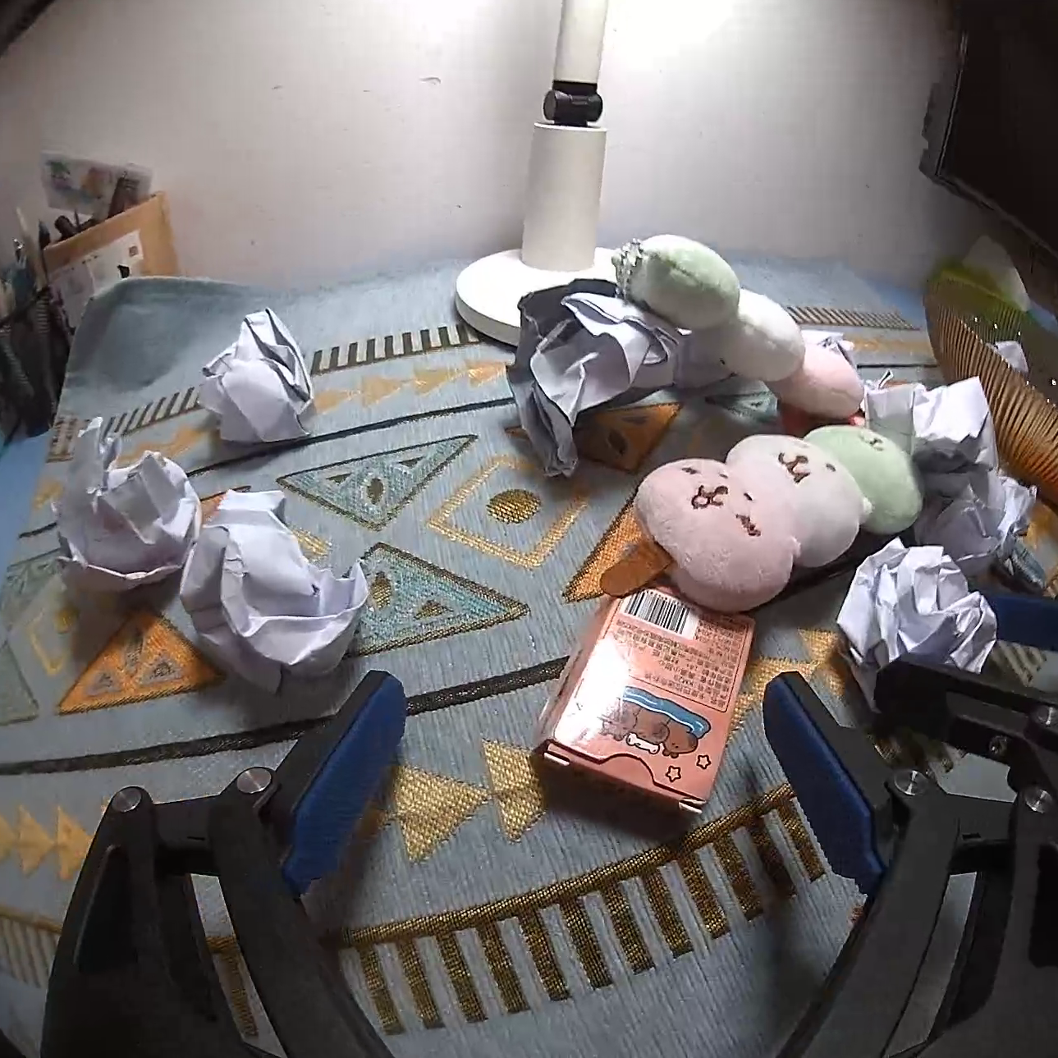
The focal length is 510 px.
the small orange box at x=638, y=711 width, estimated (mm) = 42
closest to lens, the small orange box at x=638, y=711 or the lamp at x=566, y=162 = small orange box
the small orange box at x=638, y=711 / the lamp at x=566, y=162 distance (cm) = 28.7
